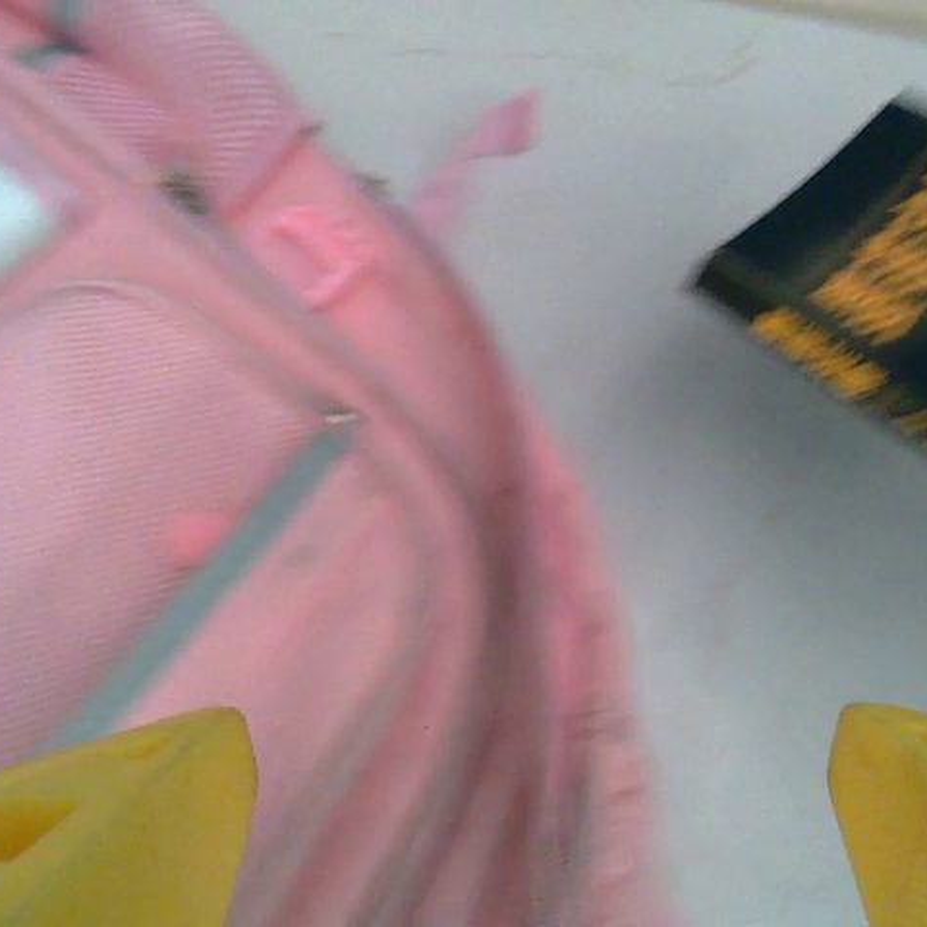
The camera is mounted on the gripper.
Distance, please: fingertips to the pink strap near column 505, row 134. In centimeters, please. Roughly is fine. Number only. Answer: 31
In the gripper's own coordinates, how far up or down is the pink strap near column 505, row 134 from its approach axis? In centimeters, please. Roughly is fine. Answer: up 6
